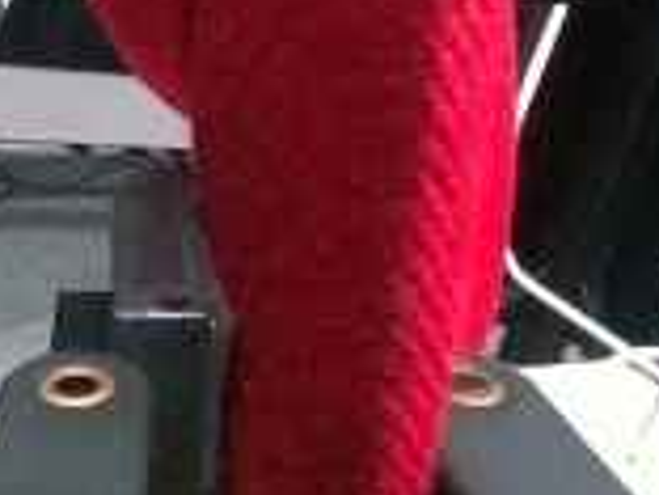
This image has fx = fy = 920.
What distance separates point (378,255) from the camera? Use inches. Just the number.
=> 2.8
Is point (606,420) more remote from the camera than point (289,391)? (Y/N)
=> Y
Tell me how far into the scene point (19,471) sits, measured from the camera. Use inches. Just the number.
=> 2.4
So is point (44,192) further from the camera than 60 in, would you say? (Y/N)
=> Y
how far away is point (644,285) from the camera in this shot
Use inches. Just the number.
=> 67.0
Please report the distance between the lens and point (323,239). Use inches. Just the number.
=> 2.8
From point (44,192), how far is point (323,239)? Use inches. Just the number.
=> 80.7
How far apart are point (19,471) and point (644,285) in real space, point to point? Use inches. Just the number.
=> 67.9
